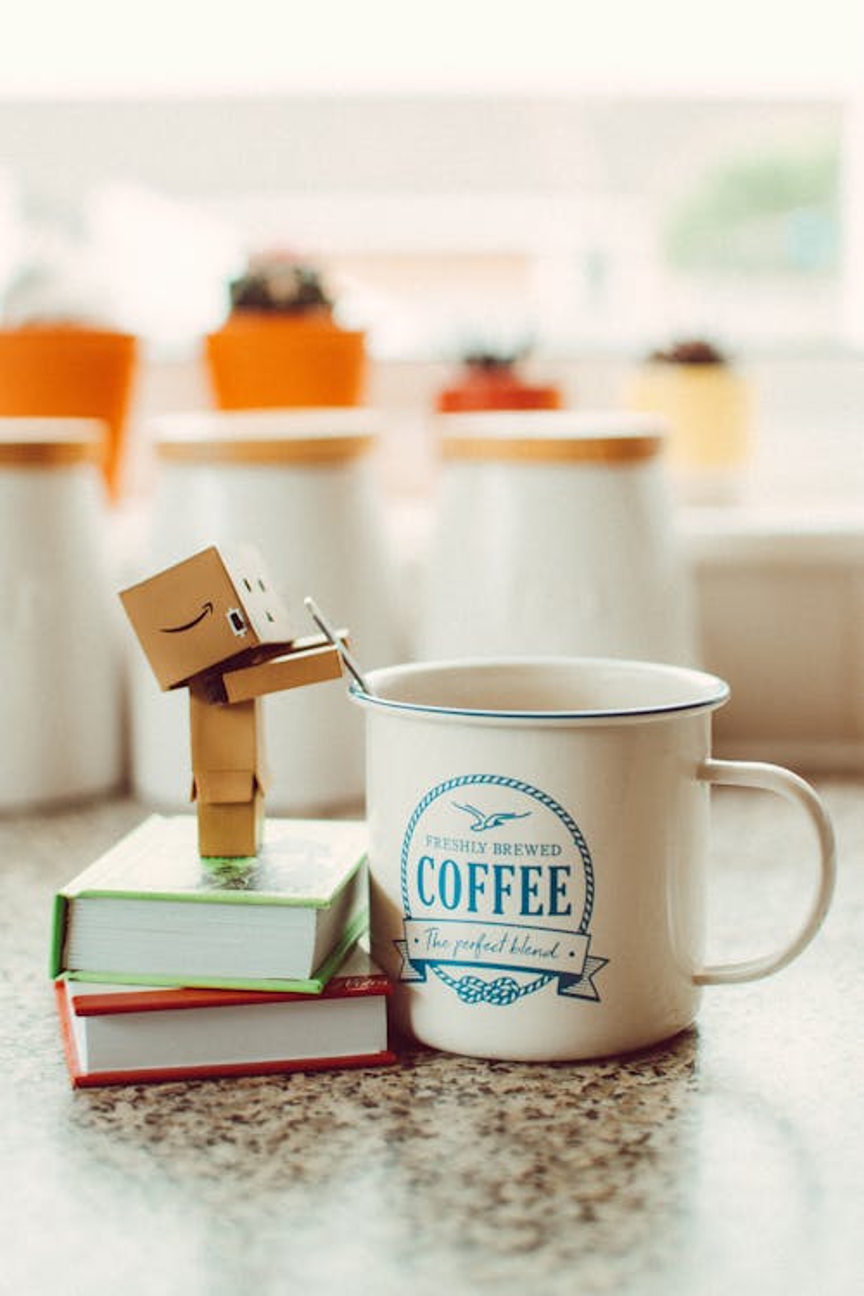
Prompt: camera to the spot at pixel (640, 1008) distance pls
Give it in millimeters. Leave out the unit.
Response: 605

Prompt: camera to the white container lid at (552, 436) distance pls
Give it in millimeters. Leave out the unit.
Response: 863

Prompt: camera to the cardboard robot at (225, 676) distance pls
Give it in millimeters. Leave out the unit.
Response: 626

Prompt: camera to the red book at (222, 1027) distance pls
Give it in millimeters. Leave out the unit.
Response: 604

